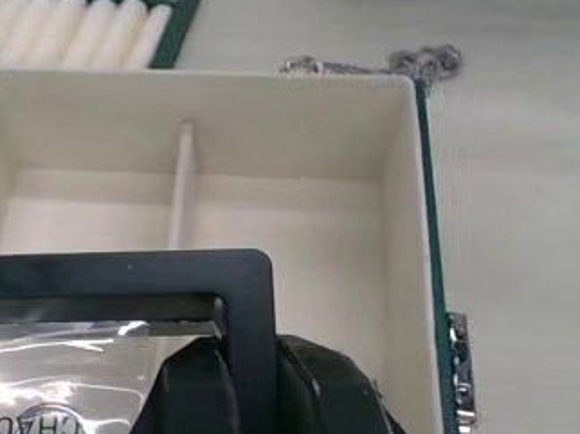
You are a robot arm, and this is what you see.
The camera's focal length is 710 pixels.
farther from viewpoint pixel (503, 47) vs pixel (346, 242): pixel (503, 47)
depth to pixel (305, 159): 28.9 cm
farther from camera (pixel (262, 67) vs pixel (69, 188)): pixel (262, 67)
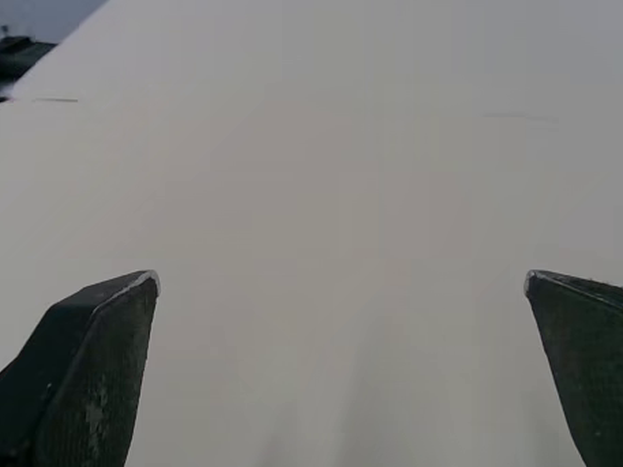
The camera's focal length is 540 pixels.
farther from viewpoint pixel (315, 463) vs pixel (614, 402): pixel (315, 463)
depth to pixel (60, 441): 5.9 cm
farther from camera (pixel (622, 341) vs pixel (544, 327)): pixel (544, 327)
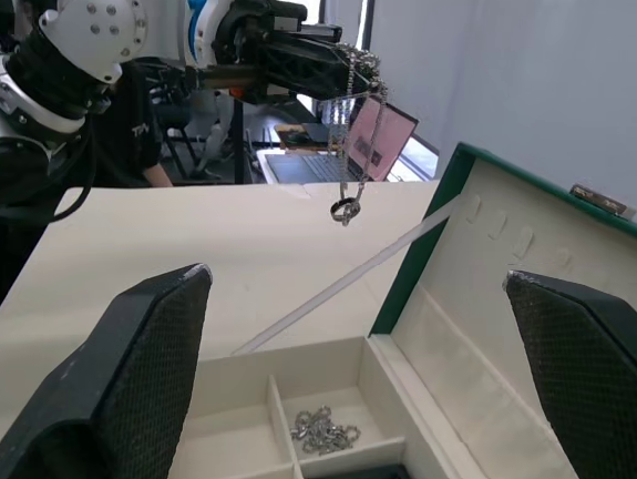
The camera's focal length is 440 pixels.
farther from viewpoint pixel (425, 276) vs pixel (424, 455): pixel (425, 276)
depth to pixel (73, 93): 30.1 cm
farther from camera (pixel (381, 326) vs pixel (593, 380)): pixel (381, 326)
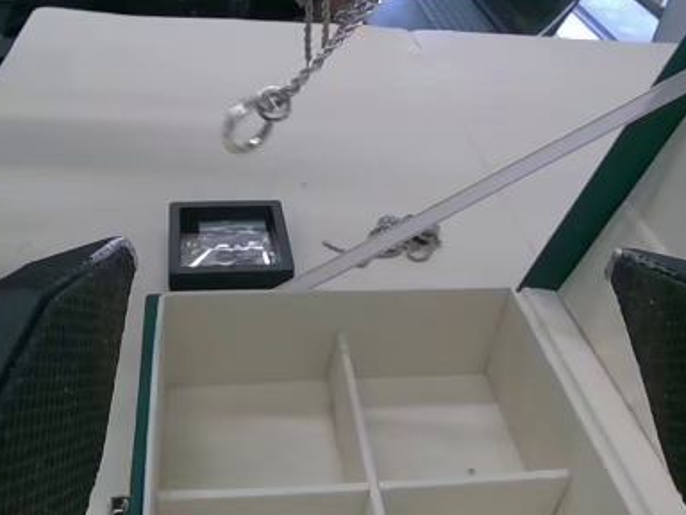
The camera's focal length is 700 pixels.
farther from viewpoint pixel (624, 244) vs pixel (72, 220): pixel (72, 220)
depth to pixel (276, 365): 32.0 cm
